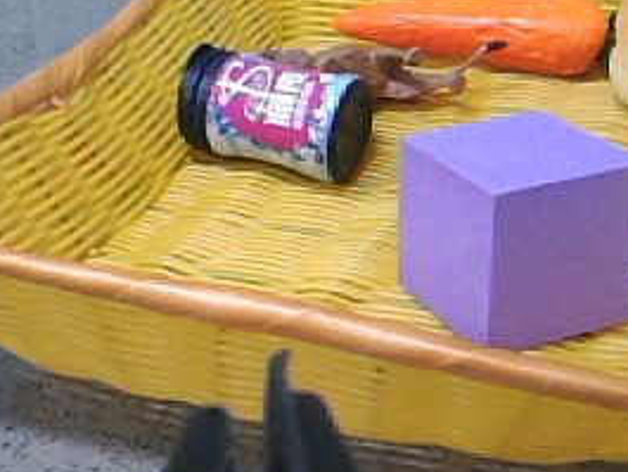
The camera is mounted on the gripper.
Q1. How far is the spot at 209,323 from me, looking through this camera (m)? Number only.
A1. 0.325

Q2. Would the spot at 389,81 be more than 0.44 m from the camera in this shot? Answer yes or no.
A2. yes

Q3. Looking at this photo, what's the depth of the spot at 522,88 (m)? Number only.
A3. 0.605

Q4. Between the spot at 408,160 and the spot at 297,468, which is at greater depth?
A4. spot at 408,160

